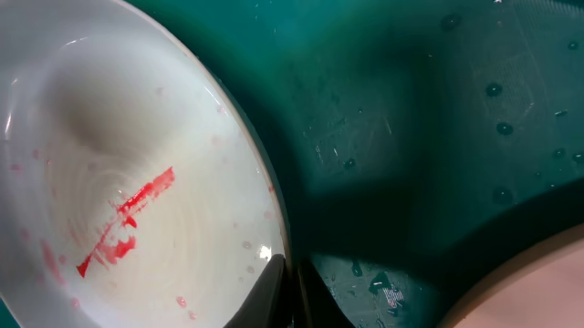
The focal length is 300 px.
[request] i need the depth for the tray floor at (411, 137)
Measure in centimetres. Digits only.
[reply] 8.9
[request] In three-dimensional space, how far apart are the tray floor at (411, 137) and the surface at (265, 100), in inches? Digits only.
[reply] 1.9
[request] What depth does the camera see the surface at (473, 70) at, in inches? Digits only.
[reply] 3.1
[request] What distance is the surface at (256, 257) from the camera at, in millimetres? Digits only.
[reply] 115
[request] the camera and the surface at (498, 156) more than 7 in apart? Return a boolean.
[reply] false
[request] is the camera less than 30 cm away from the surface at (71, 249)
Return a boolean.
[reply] true
